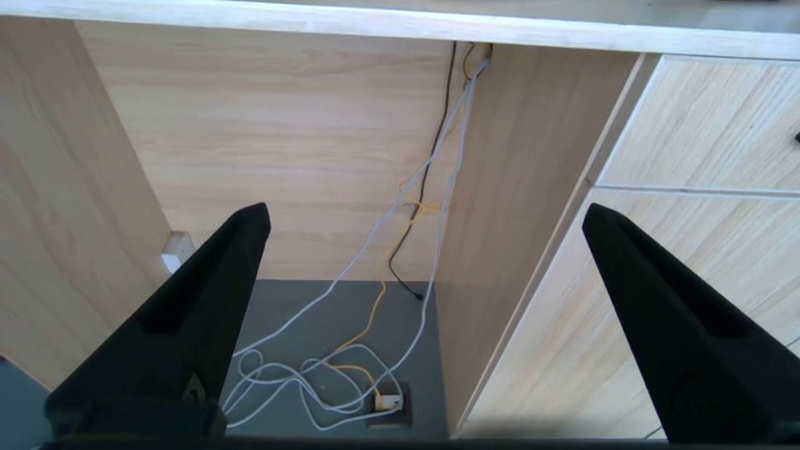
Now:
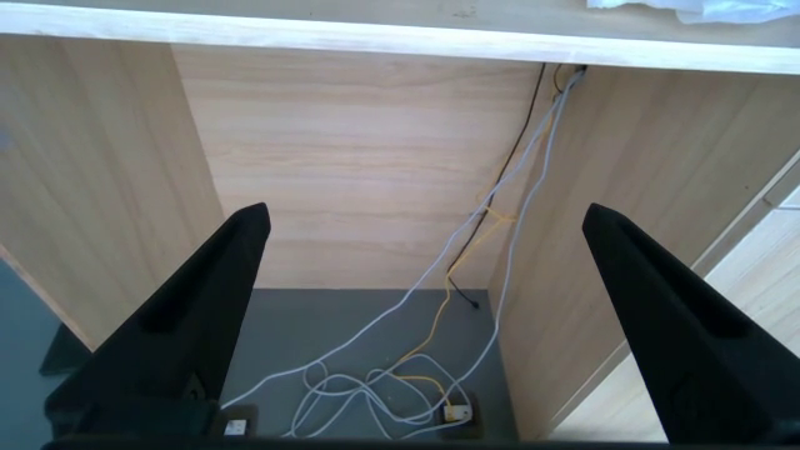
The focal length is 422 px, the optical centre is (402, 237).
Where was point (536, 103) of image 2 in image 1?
[451, 90]
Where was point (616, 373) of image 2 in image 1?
[503, 361]
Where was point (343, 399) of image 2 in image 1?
[274, 387]
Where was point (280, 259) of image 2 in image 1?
hidden
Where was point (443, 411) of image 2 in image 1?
[374, 401]
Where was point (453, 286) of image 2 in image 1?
[395, 278]
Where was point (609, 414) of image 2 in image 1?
[515, 404]
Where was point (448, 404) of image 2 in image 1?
[377, 393]
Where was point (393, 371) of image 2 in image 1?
[328, 361]
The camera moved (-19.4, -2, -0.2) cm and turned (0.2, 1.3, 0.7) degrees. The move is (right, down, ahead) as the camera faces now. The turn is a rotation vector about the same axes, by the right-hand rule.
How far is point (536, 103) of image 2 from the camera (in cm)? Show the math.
In image 1: (451, 90)
Lens distortion: small
Corrected for the turn = (451, 90) rotated by (-0.2, -1.3, -0.7) degrees = (439, 91)
Disparity in x = 439 − 536 = -97 px
Pixels from centre = 439 − 402 = 37 px
Depth = (focal length × move right − pixels from centre × move ahead) / disparity = (422 × (-19.4) − 37 × (-0.2)) / (-97) = (-8186.8 − (-7.4)) / (-97) = -8179.4 / (-97) = 84.3 cm
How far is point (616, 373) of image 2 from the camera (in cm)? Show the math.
In image 1: (503, 361)
Lens distortion: small
Corrected for the turn = (503, 361) rotated by (-0.2, -1.3, -0.7) degrees = (495, 361)
Disparity in x = 495 − 616 = -121 px
Pixels from centre = 495 − 402 = 93 px
Depth = (focal length × move right − pixels from centre × move ahead) / disparity = (422 × (-19.4) − 93 × (-0.2)) / (-121) = (-8186.8 − (-18.6)) / (-121) = -8168.2 / (-121) = 67.5 cm
